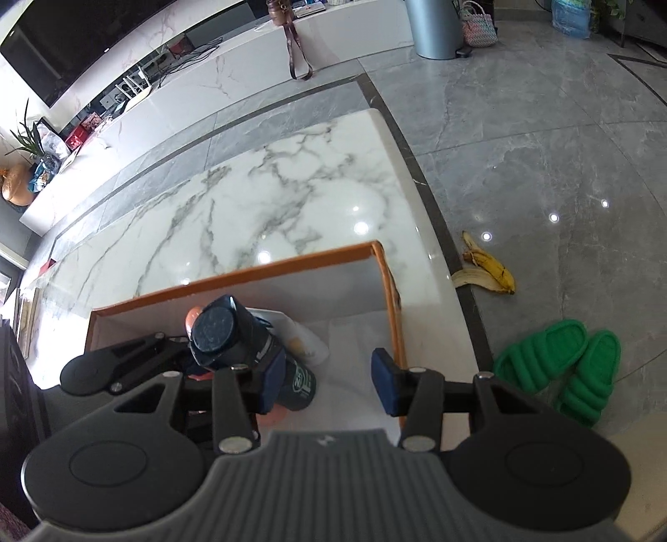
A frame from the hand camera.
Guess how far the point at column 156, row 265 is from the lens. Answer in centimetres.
42.5 centimetres.

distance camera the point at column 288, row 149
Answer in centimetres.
I'd say 43.9 centimetres.

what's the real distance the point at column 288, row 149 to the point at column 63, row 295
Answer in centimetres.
It's about 58.9 centimetres.

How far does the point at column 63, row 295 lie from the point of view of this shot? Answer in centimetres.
51.4 centimetres or so.

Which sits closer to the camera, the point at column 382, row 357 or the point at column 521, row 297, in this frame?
The point at column 382, row 357 is nearer.

